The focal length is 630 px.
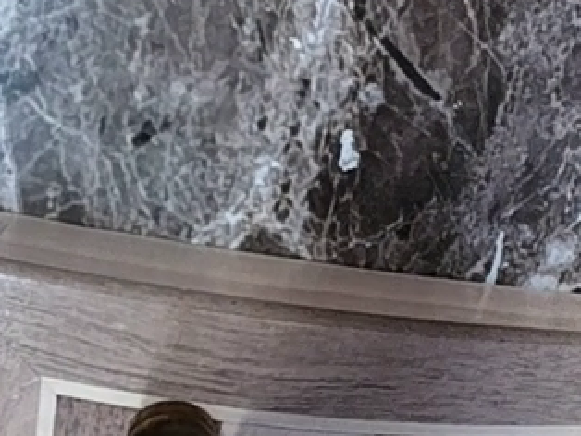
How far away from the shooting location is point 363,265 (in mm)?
133

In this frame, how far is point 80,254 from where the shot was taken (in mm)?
107

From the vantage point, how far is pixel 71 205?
119mm

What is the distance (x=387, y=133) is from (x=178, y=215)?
1.74 inches

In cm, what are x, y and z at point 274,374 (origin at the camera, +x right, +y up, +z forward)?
(-0.2, -2.7, 10.9)

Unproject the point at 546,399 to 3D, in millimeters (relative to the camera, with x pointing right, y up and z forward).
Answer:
(54, -38, 122)

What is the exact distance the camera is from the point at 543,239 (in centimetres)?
13.9

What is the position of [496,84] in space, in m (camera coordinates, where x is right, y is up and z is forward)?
(0.043, 0.026, 0.125)

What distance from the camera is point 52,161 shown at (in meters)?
0.115

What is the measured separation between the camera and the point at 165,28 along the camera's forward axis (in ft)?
0.363

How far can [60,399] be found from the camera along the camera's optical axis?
0.105 m

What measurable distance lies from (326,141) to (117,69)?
4.2 centimetres

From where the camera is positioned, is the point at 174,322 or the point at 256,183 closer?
the point at 174,322

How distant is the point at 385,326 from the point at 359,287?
0.014 metres

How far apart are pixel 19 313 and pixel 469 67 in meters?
0.097

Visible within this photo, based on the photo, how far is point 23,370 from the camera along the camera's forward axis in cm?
10.2

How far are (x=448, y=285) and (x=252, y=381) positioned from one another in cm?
4.9

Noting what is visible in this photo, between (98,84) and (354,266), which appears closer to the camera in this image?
(98,84)

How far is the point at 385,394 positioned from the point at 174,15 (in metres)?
0.079

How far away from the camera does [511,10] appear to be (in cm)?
12.1
